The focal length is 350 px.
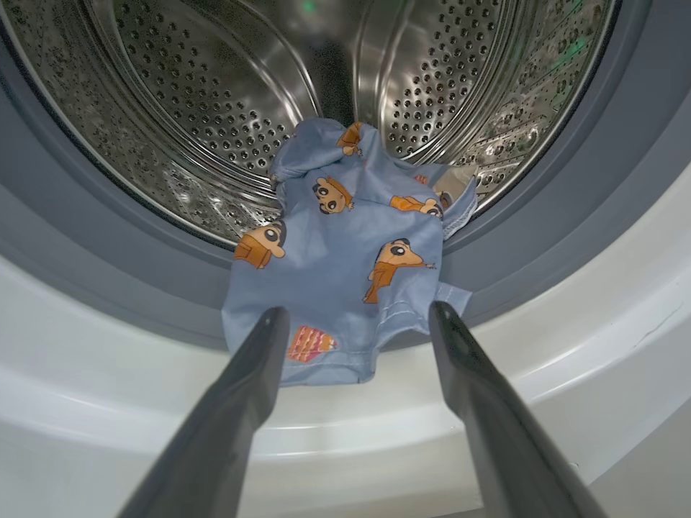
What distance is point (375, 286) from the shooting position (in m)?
0.20

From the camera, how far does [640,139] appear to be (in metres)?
0.15

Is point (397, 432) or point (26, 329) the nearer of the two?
point (26, 329)

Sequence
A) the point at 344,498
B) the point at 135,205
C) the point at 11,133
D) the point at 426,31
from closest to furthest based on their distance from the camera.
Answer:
the point at 11,133 < the point at 135,205 < the point at 344,498 < the point at 426,31

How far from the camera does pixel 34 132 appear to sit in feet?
0.57

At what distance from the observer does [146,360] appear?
19.7 centimetres

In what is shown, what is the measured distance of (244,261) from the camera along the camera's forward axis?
21.9 centimetres

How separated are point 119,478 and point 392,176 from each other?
26.5cm

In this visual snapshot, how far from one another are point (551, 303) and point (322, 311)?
0.457ft

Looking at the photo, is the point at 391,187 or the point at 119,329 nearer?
the point at 119,329

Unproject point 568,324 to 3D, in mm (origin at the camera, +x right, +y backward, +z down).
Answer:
(144, -221, 43)

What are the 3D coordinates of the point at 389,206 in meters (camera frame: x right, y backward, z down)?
(0.031, -0.244, -0.036)

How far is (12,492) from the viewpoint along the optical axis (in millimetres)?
216

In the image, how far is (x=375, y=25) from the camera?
1.386 ft

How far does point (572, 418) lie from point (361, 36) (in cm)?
46.5

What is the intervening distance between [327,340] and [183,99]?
17.16 inches

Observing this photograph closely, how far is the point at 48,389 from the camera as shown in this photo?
19.5cm
